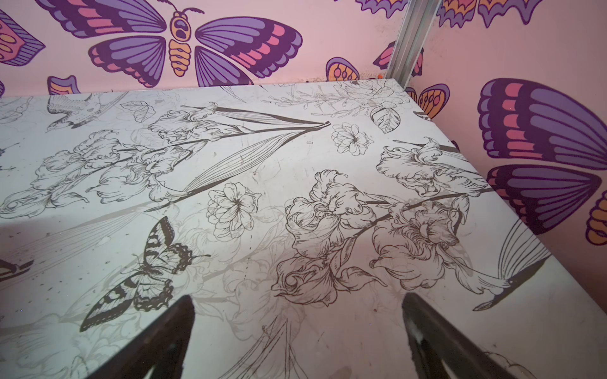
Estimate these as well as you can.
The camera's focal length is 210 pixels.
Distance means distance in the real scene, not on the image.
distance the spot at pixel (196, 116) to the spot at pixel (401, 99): 0.338 m.
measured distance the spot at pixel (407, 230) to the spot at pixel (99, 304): 0.268 m.
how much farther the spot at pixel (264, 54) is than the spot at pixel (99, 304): 0.221 m.
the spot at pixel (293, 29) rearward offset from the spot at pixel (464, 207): 0.135 m.
